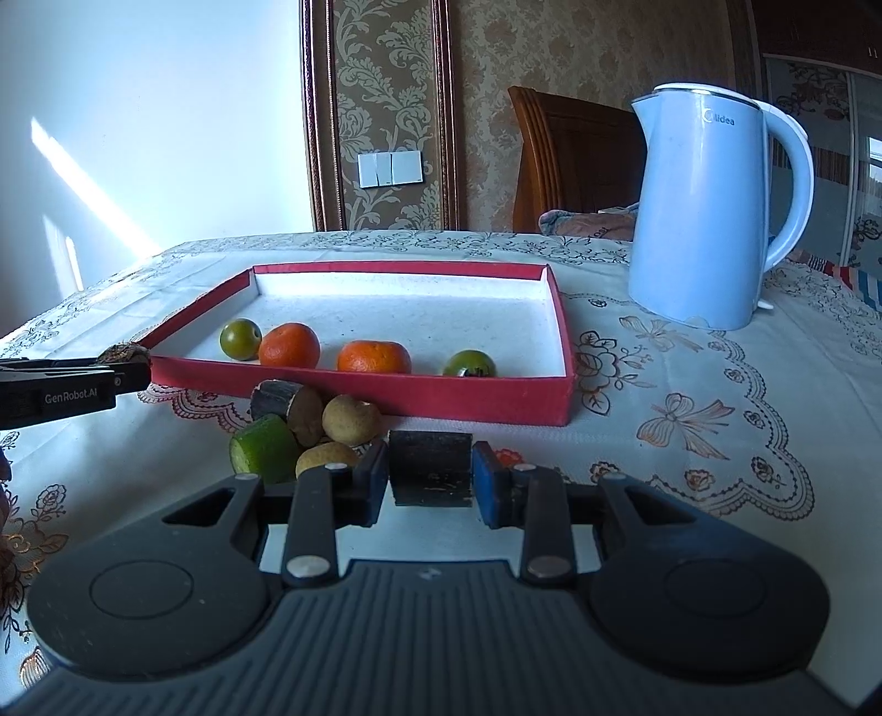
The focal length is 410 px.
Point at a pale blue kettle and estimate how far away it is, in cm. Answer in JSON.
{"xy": [703, 254], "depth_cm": 31.2}
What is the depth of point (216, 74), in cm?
74.9
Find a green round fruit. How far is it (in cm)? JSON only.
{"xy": [469, 364], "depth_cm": 23.4}
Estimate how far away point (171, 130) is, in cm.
76.9
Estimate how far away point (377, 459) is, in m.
0.117
